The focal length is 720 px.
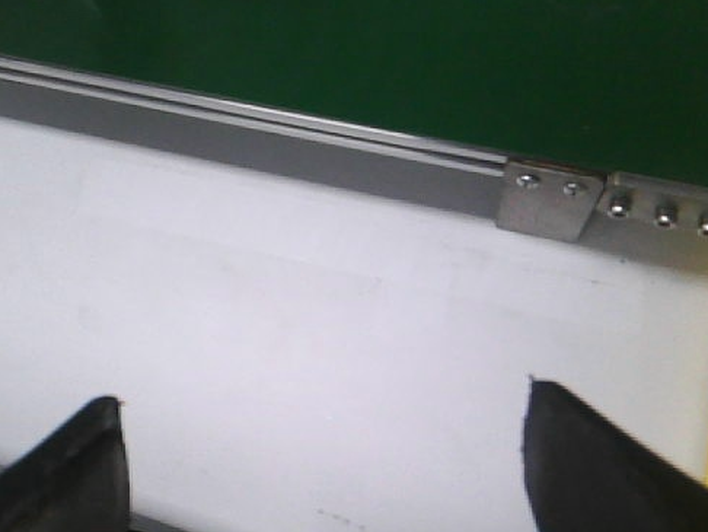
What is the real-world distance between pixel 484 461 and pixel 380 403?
0.153 feet

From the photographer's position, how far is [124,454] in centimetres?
11.1

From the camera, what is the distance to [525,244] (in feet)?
1.02

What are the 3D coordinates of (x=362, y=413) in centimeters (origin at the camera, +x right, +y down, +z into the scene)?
(0.3, 6.1, 30.2)

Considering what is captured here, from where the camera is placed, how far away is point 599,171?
0.806 feet

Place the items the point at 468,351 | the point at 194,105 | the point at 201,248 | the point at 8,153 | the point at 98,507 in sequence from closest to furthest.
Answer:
the point at 98,507, the point at 194,105, the point at 468,351, the point at 201,248, the point at 8,153

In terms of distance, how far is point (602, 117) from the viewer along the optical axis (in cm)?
25.0

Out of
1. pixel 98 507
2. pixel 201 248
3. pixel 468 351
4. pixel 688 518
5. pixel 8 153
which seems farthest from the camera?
pixel 8 153

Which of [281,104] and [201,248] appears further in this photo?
[201,248]

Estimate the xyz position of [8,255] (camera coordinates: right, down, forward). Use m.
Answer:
(-0.169, -0.005, 0.344)

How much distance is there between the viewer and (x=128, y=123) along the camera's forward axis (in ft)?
1.17

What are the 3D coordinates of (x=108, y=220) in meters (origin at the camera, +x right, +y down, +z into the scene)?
(-0.119, -0.022, 0.342)

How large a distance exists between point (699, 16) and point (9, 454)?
1.074 ft

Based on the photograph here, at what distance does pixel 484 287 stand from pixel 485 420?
55mm

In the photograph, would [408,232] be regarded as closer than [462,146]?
No

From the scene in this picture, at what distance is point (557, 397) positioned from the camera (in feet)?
0.35

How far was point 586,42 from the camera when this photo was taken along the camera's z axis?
0.847 feet

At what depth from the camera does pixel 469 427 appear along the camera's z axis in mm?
295

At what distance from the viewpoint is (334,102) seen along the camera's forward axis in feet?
0.87

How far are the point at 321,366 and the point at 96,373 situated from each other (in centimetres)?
10.3

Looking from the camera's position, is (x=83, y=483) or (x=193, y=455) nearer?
(x=83, y=483)

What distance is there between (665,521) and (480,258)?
0.786 ft

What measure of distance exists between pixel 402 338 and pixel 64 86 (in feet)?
0.58
